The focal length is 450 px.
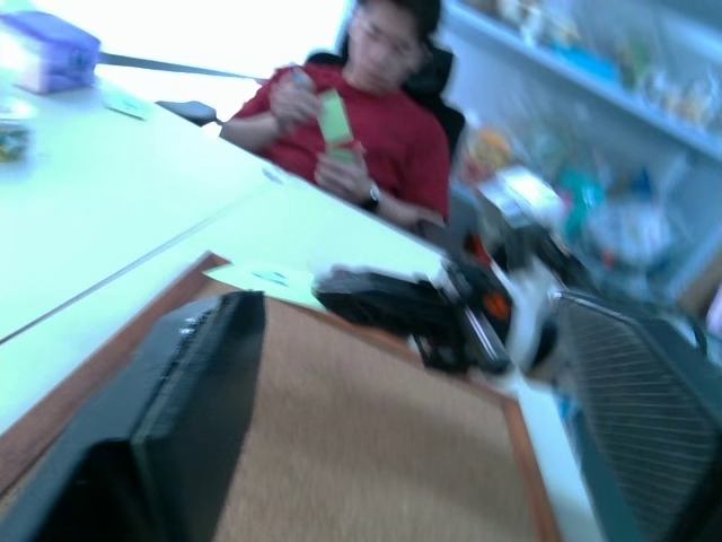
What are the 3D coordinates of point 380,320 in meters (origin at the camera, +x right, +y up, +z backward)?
(0.011, -0.026, -0.252)

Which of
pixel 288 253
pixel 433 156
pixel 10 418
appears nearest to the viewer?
pixel 10 418

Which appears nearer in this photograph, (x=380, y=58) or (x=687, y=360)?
(x=687, y=360)

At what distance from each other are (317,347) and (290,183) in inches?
17.26

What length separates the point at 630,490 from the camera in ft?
0.246

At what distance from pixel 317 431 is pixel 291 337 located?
0.085m

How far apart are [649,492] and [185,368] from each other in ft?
0.246

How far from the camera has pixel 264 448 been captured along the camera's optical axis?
0.789 feet

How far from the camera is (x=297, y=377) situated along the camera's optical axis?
0.990ft

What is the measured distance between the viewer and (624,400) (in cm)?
7.7

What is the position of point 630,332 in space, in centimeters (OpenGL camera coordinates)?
(4.7, -1.0, -7.7)

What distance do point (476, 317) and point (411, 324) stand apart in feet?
0.118

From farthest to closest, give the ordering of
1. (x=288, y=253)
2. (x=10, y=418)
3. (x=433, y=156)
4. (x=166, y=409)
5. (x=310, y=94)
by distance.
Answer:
(x=433, y=156)
(x=310, y=94)
(x=288, y=253)
(x=10, y=418)
(x=166, y=409)

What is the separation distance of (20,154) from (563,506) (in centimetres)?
54.2

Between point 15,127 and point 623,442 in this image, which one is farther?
point 15,127

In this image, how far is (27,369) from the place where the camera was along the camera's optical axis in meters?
0.226

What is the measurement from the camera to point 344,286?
250mm

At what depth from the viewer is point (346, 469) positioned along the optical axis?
0.258 metres

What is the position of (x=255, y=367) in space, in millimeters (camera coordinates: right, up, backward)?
(-23, -21, -97)

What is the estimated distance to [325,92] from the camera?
0.946 meters

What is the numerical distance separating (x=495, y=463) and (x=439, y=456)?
0.176ft

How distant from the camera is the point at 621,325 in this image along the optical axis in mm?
79

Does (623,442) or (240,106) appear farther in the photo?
(240,106)
